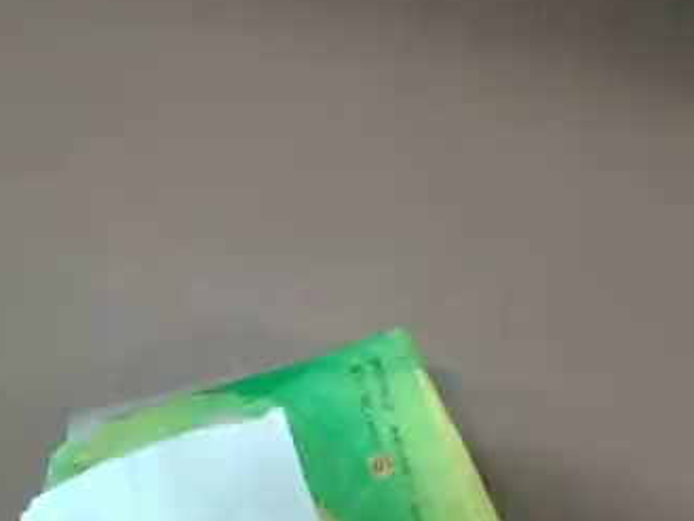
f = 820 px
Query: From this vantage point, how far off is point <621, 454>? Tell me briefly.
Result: 24.6 cm.
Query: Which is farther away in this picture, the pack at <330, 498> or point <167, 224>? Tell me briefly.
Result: Probably point <167, 224>.
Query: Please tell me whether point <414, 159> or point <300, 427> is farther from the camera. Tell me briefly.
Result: Point <414, 159> is further.
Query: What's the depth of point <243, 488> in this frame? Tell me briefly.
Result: About 18.1 cm from the camera.
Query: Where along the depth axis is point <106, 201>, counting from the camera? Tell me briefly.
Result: The depth is 27.2 cm.
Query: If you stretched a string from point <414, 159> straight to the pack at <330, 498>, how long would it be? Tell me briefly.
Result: I get 12.1 cm.
